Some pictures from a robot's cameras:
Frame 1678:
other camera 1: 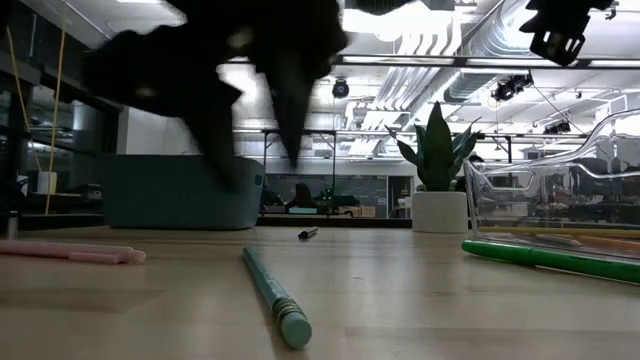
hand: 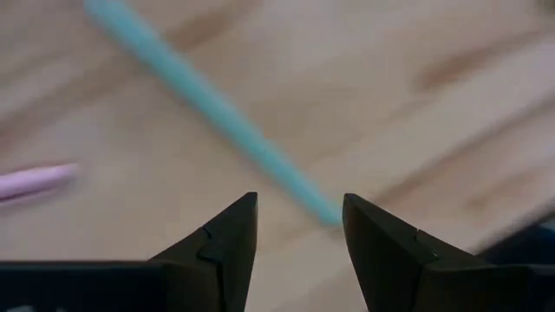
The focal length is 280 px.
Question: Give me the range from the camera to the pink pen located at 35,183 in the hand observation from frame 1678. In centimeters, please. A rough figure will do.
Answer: about 13 cm

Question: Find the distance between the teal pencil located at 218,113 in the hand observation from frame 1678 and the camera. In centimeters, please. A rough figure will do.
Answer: about 14 cm

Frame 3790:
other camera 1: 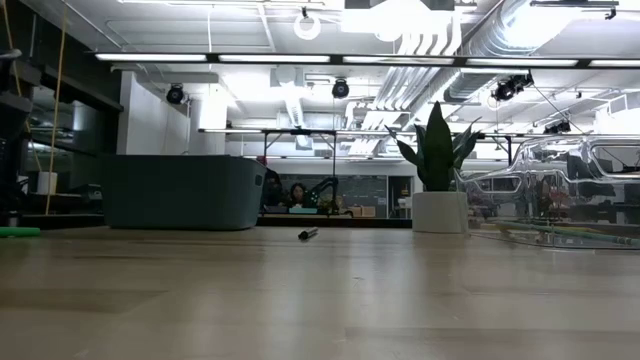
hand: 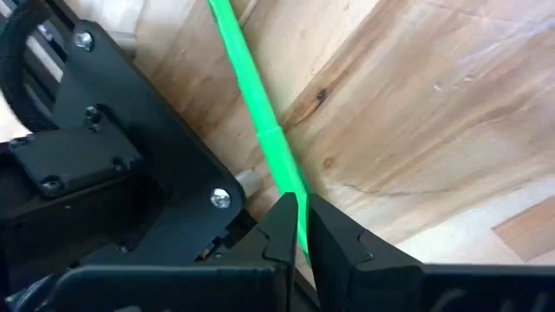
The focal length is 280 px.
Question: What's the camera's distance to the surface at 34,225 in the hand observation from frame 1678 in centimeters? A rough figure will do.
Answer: about 13 cm

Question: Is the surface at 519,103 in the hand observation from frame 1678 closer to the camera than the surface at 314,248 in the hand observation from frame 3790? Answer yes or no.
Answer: no

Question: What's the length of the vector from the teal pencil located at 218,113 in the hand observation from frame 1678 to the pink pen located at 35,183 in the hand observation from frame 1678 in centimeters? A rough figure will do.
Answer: about 9 cm

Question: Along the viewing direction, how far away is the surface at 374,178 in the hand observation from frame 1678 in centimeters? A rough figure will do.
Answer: about 17 cm

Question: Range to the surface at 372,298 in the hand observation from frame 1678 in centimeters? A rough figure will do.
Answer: about 8 cm

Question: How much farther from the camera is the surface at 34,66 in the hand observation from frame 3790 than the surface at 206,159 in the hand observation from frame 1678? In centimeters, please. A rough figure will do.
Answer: 5 cm

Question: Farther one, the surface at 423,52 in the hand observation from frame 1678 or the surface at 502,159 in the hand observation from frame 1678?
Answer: the surface at 502,159 in the hand observation from frame 1678

